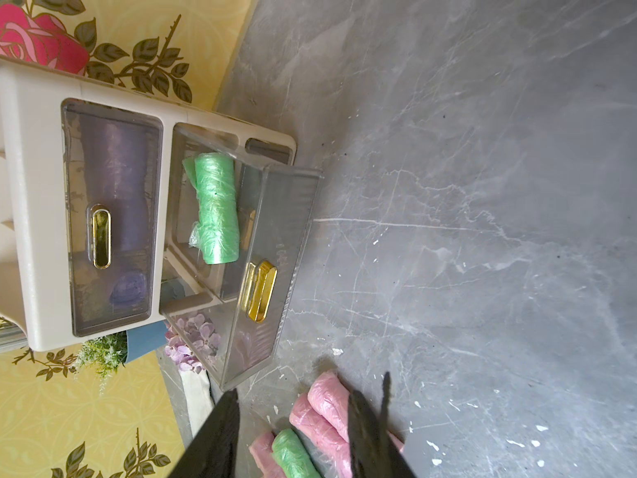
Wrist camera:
Someone wants to drag the pink roll at column 309, row 422 to the green roll at column 210, row 173. Do they drag it right or left in the picture? -> left
With respect to the picture, does the pink roll at column 309, row 422 head down or up to reach the green roll at column 210, row 173? -> up
